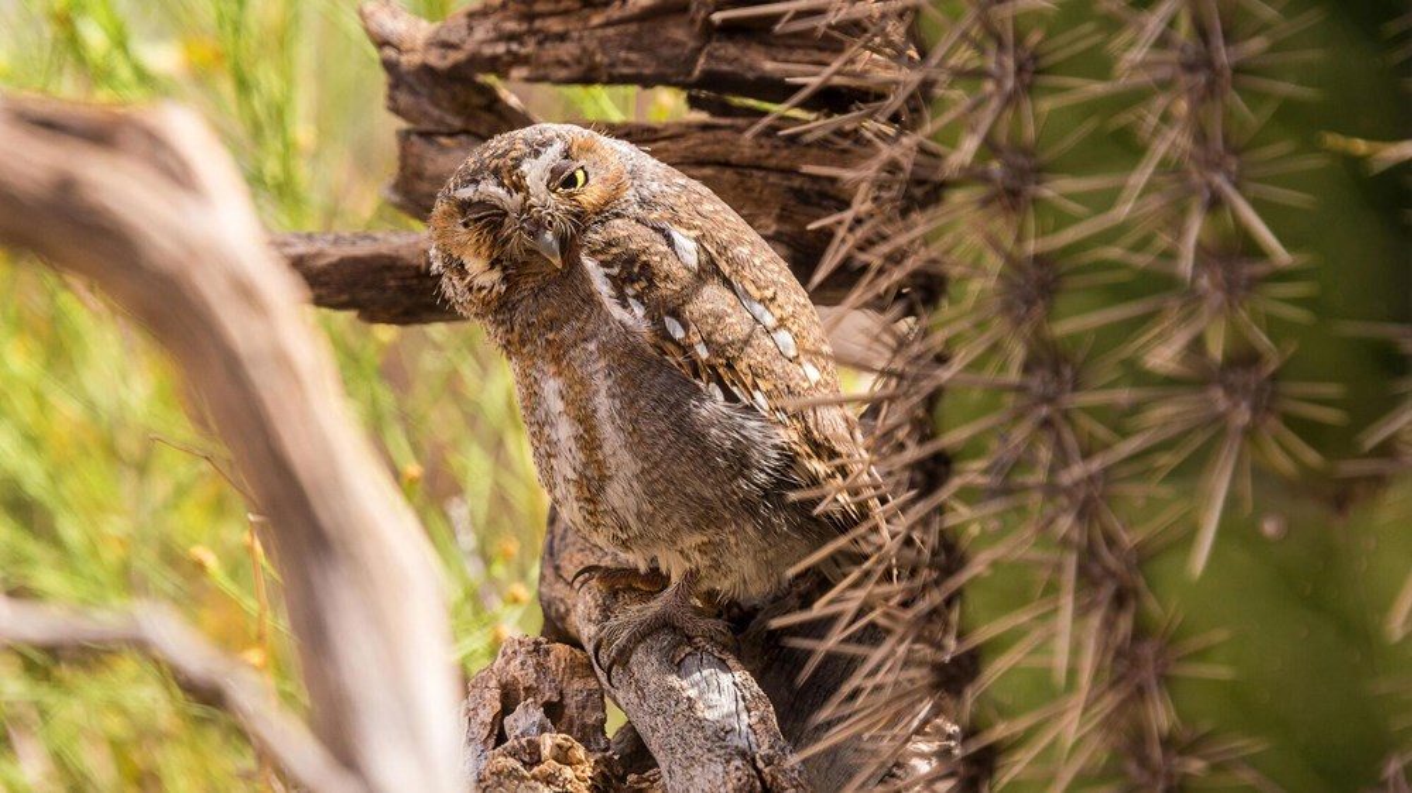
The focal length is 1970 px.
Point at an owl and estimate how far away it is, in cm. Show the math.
Pixel: (654, 370)
Opposite edges: (506, 133), (785, 582)
Apparent size = √((785 − 506)² + (582 − 133)²) = 529 px
Actual size ≈ 12.7 cm
Depth = focal length × actual size / apparent size = 1970 × 12.7 / 529 = 47.3 cm
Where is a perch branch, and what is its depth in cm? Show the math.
Pixel: (672, 689)
Opposite edges: (545, 559), (799, 790)
Apparent size = √((799 − 545)² + (790 − 559)²) = 343 px
Actual size ≈ 7.9 cm
Depth = focal length × actual size / apparent size = 1970 × 7.9 / 343 = 45.4 cm
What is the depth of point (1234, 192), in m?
0.328
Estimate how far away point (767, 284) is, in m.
0.480
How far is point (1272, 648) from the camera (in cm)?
33.6
